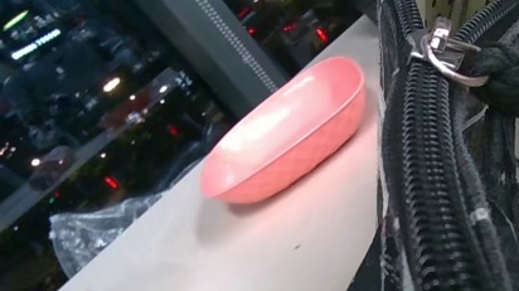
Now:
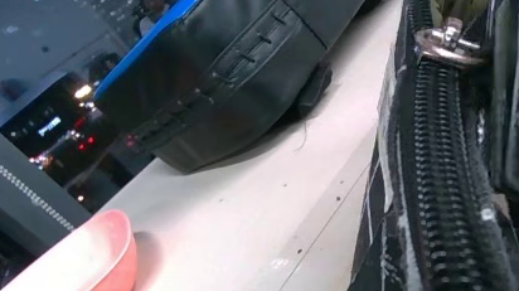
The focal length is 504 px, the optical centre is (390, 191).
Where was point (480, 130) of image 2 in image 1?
moved
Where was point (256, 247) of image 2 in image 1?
hidden
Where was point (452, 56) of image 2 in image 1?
moved
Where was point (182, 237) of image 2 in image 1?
hidden
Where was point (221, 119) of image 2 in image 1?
out of view
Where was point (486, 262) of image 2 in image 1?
on the gripper
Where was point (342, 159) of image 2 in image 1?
out of view
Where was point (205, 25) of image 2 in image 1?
out of view
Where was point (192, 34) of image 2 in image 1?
out of view
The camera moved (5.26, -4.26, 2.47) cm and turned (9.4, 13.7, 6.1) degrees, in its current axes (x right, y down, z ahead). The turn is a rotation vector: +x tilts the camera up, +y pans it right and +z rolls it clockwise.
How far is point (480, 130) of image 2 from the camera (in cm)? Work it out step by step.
In image 1: it moved, so can't triangulate
Estimated depth ≈ 6.7 cm
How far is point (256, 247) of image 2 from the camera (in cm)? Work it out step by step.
In image 1: hidden, so can't triangulate
Estimated depth ≈ 28.3 cm
